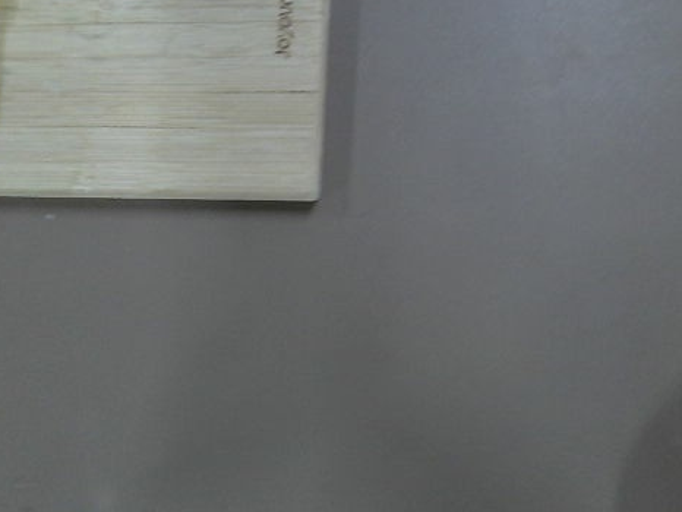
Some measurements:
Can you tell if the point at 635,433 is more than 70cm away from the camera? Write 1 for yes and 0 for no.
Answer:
0
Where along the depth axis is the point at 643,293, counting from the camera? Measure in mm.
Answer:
roughly 363mm
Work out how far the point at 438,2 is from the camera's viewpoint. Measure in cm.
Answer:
roughly 37.8cm
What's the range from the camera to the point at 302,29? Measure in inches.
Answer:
roughly 15.1in
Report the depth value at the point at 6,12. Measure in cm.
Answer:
roughly 40.2cm
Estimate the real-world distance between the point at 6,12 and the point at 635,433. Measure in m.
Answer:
roughly 0.430m
